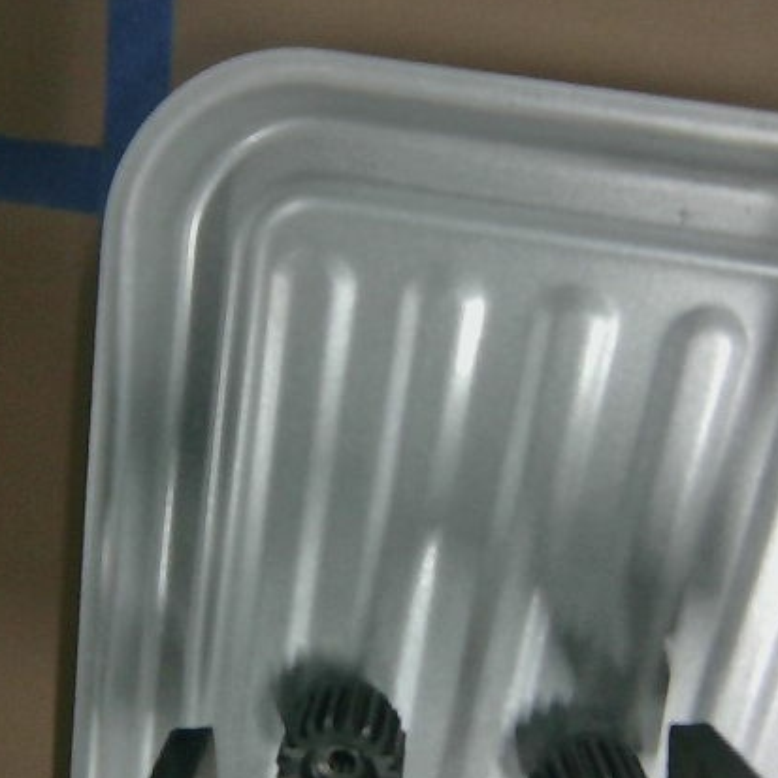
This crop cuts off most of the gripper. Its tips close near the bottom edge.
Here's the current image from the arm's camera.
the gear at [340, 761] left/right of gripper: left
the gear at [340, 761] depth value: 6 inches
